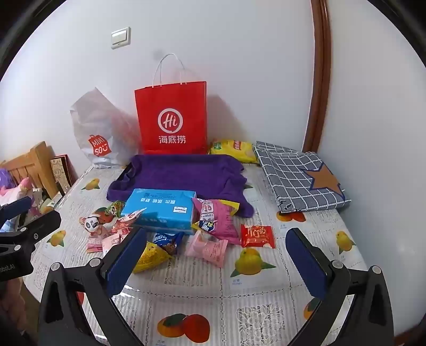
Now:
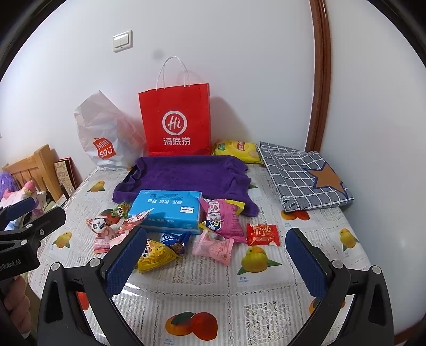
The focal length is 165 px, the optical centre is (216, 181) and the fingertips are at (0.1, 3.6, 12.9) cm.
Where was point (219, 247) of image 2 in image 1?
[212, 248]
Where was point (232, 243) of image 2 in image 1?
[225, 244]
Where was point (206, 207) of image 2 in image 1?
[199, 207]
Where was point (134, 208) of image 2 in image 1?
[127, 207]
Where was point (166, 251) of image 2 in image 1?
[158, 252]
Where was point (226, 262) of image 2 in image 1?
[219, 264]
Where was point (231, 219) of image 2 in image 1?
[225, 220]
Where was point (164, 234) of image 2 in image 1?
[157, 234]
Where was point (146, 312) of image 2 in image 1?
[138, 313]
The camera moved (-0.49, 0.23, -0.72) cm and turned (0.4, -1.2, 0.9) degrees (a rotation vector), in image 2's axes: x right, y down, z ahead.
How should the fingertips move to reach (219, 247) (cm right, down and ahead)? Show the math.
In image 1: (212, 248)
Lens distortion: small
Corrected for the turn = (212, 248) rotated by (-0.4, 1.2, -0.9) degrees = (217, 249)
Shift in x = 217 - 219 = -2 px, too small to triangulate
Depth by eye: about 28.5 cm
Right of the camera: about 0.5 cm
Down from the camera: about 12.1 cm
Offset = (right, down, depth) - fingertips = (0.5, 12.1, 28.5) - (0.1, 3.6, 12.9) = (0.4, 8.5, 15.6) cm
Between the fingers? no
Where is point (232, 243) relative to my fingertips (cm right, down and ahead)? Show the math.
In image 1: (225, 244)
Lens distortion: small
Corrected for the turn = (225, 244) rotated by (-0.4, 1.2, -0.9) degrees = (230, 245)
Shift in x = 230 - 232 = -2 px, too small to triangulate
Depth by eye: about 29.5 cm
Right of the camera: about 3.0 cm
Down from the camera: about 11.8 cm
Offset = (right, down, depth) - fingertips = (3.0, 11.8, 29.5) - (0.1, 3.6, 12.9) = (2.9, 8.2, 16.6) cm
Between the fingers? no
